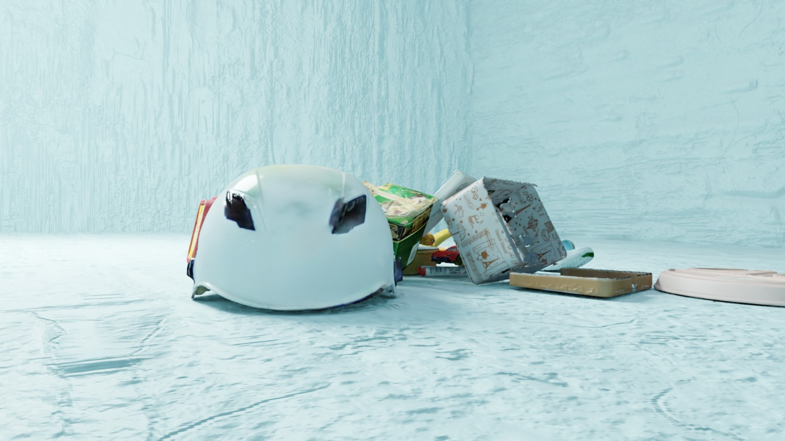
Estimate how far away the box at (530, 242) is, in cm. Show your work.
Edges: (459, 251), (651, 274)
Actual size ≈ 26.6 cm
Size in the image = √((651 - 459)² + (274 - 251)²) = 193 px
Focal length ≈ 560 px
Depth = focal length · actual size / size in the image = 560 · 26.6 / 193 = 77.2 cm
